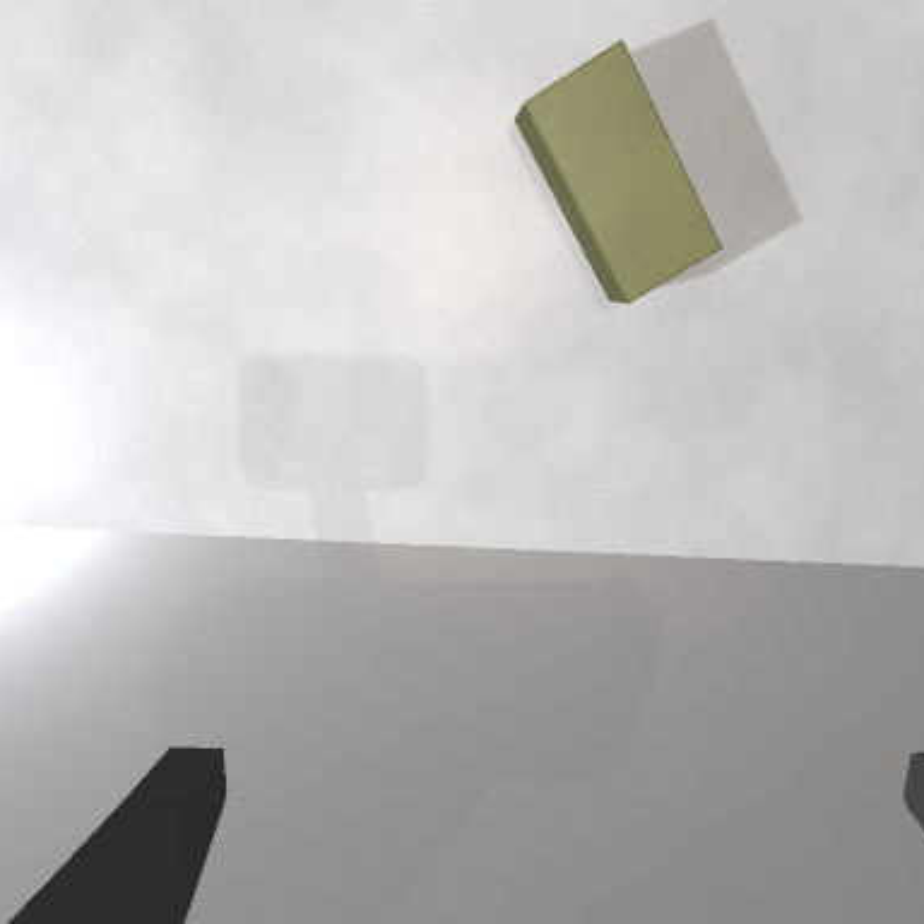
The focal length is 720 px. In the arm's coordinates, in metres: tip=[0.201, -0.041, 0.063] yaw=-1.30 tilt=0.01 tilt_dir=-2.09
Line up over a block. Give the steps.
Block: at (617, 176)
Spot straight below the gripper: (486, 491)
Error right in the image ≈ 0.029 m
Error up in the image ≈ 0.089 m
Image right, in the arm's axes = (cos(yaw), sin(yaw)) = (cos(-1.30), sin(-1.30)) = (0.267, -0.964)
Image up, in the arm's axes = (-sin(yaw), cos(yaw)) = (0.964, 0.267)
Move = error right · image right + error up · image up = 0.029 · (0.267, -0.964) + 0.089 · (0.964, 0.267) = (0.094, -0.004) m
Target = tip + move = (0.201, -0.041) + (0.094, -0.004) = (0.295, -0.045) m
Length of the move = √(0.094² + (-0.004)²) = 0.094 m
Lined up before the move (within 0.02 m)? 0.094 ≥ 0.02, so no
